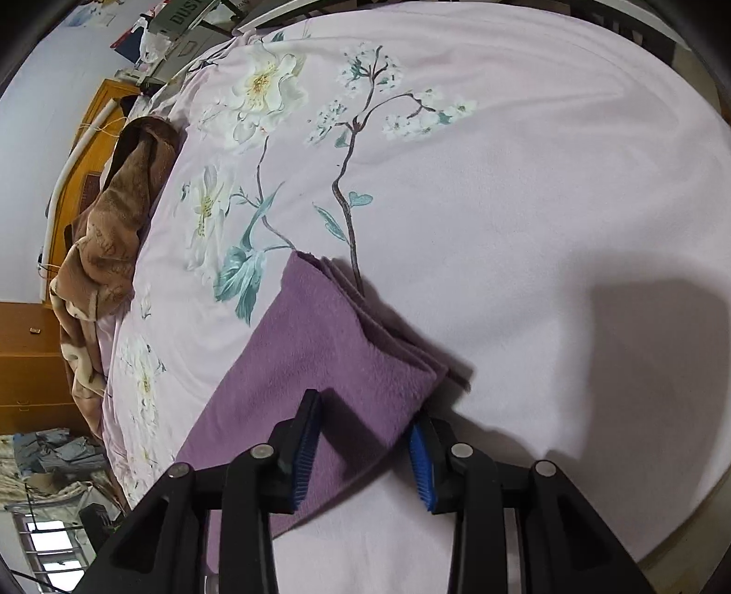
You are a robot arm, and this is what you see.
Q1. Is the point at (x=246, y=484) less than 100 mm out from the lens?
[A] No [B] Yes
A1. B

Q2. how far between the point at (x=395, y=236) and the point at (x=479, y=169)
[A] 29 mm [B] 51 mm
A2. B

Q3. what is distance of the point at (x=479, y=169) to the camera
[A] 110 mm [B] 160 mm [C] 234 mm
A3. A

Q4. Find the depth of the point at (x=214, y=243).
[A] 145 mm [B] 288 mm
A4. B

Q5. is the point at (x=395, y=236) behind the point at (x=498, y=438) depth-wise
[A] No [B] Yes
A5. B

